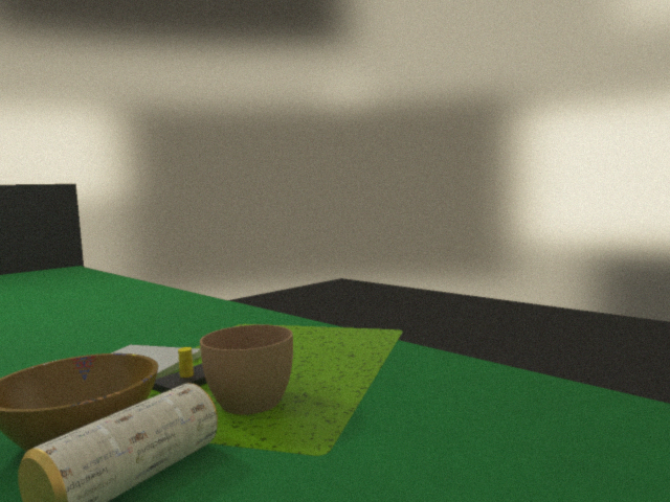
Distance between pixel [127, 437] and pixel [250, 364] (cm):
13.4
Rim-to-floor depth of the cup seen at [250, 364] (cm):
6.3
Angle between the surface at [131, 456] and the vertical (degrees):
14
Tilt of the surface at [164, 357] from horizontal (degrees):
0
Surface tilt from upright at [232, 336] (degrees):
1
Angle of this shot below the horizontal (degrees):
6
